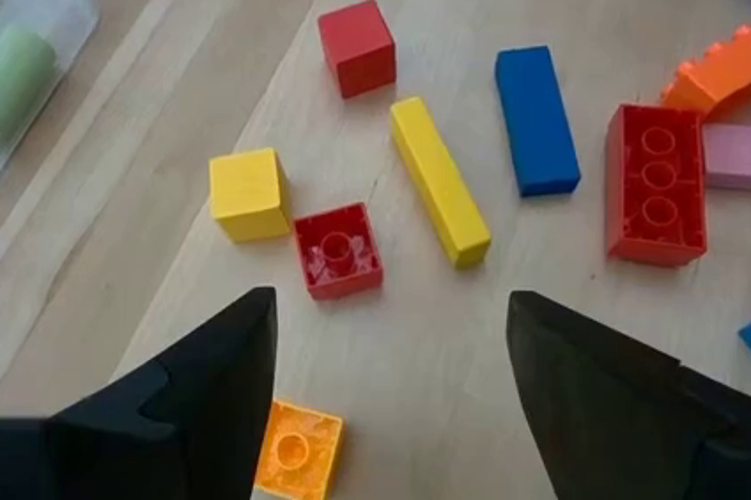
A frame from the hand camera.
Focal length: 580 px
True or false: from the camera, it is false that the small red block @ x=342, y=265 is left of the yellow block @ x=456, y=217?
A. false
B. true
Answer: A. false
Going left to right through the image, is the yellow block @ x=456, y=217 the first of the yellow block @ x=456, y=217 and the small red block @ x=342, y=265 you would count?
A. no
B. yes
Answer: A. no
